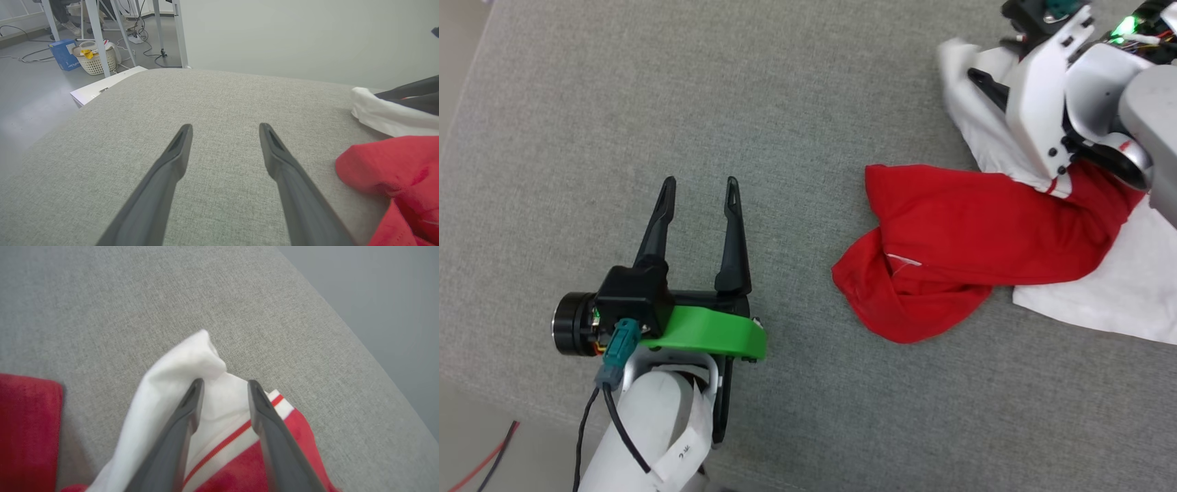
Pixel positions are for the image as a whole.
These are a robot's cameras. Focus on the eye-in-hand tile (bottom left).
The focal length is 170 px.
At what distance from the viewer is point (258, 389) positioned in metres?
0.098

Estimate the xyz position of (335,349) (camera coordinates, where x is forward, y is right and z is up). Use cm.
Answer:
(14.0, 9.8, 1.5)

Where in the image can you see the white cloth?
(178,376)

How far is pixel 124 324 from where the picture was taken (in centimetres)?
12.6

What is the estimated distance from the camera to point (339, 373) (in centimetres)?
13.2

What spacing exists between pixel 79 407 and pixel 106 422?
0.072ft

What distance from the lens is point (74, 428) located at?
0.340ft

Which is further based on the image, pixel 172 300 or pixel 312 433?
pixel 172 300

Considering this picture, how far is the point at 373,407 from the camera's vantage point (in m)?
0.128

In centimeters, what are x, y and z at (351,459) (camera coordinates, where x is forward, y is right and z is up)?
(11.2, 9.1, -6.3)

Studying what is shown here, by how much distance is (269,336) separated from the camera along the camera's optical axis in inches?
5.25

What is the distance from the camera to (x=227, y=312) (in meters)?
0.136

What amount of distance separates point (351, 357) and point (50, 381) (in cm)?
22.6

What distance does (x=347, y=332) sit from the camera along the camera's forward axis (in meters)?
0.157

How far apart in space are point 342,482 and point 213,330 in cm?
13.7

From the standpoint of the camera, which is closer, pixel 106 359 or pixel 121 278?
pixel 106 359

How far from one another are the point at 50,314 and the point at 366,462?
0.258 m
